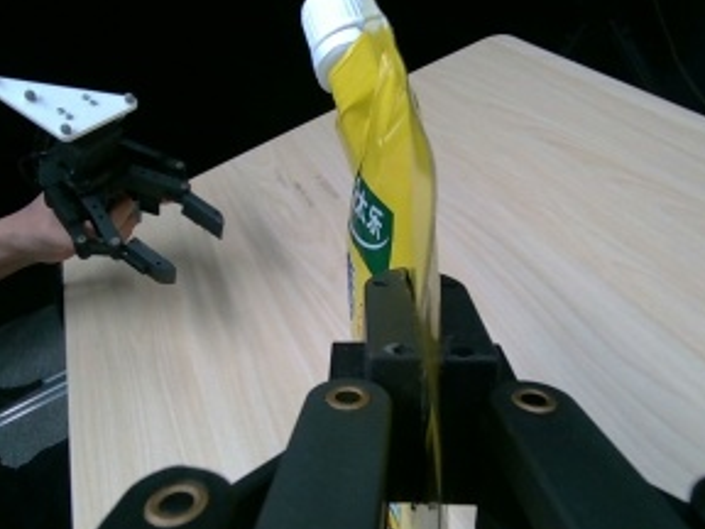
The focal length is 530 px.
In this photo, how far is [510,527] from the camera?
0.067 meters

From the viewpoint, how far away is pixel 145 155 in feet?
1.429

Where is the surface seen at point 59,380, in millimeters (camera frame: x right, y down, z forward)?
(-770, 306, 1390)

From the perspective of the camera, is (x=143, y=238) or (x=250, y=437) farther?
(x=143, y=238)

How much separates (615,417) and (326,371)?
0.622ft

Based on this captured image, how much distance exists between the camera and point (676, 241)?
378 mm

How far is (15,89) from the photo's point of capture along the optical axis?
371 millimetres

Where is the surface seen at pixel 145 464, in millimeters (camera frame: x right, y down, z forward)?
(-147, 141, 373)

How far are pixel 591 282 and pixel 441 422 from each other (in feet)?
1.099

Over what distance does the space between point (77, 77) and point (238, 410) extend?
747mm

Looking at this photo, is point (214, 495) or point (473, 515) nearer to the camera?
point (214, 495)

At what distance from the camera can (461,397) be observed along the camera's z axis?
0.252 ft

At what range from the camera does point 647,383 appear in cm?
31.3

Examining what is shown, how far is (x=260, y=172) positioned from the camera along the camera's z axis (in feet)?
1.963

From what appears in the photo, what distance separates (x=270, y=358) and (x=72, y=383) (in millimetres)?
181

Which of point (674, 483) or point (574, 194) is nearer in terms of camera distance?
point (674, 483)

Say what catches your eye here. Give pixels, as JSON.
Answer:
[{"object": "pouch", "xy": [390, 187]}]

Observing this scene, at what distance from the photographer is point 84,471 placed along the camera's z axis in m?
0.383
